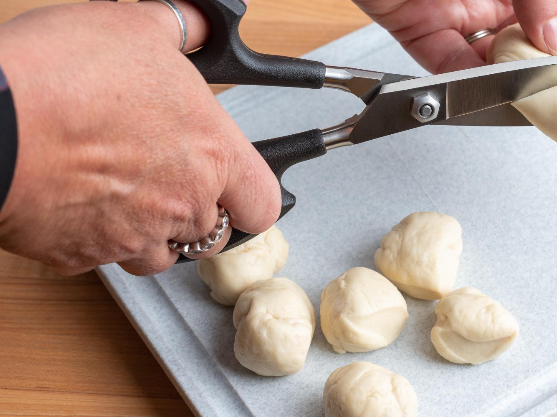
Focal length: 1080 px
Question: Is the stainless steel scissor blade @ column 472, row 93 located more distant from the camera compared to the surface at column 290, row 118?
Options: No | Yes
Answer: No

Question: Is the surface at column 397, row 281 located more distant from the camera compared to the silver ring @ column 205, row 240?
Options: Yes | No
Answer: Yes

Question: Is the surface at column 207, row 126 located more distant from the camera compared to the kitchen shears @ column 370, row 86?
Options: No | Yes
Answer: No

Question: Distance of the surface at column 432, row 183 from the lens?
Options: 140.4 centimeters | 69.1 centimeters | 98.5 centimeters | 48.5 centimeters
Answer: 48.5 centimeters

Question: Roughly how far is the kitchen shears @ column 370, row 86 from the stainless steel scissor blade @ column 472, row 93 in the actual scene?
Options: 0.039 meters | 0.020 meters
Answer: 0.039 meters

